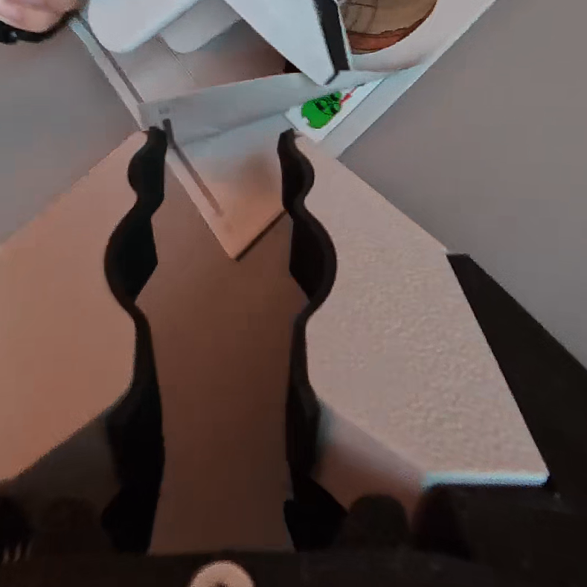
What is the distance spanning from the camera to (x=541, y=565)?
65mm

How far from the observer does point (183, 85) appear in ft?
0.66

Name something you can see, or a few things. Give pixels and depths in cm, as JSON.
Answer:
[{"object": "lifted page", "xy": [229, 107], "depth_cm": 16.4}]

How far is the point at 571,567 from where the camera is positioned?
0.213ft

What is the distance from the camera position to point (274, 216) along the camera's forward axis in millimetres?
172

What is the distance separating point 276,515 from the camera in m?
0.16

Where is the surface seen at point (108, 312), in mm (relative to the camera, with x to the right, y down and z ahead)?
(-27, 1, 83)

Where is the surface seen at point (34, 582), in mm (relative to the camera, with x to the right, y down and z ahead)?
(-23, 23, 55)

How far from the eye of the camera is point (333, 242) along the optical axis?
98 mm

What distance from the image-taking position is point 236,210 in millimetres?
179

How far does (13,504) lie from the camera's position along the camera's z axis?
65 mm
